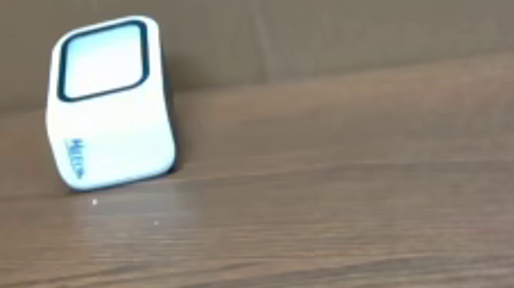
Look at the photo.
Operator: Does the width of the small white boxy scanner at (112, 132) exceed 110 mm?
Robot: no
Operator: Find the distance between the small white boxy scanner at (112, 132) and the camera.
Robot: around 532 mm
